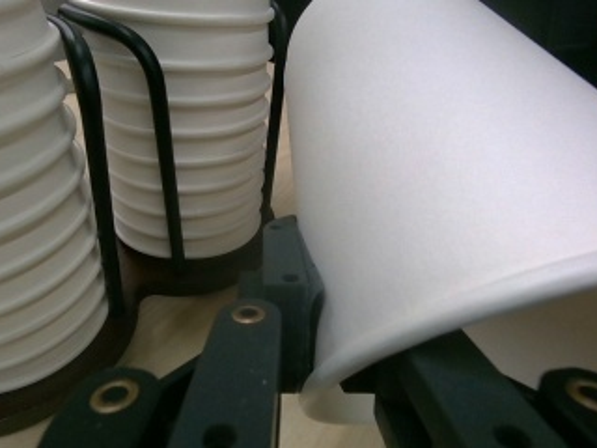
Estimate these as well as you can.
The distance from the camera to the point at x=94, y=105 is 12.8 cm.
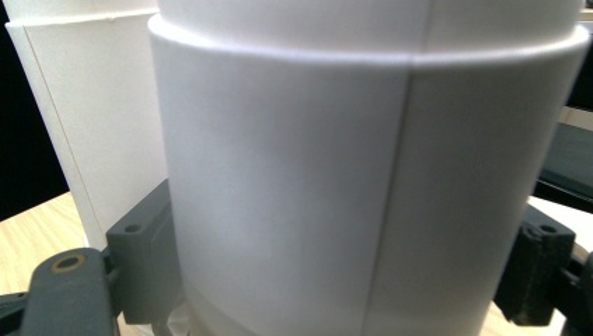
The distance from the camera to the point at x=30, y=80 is 10.8 cm.
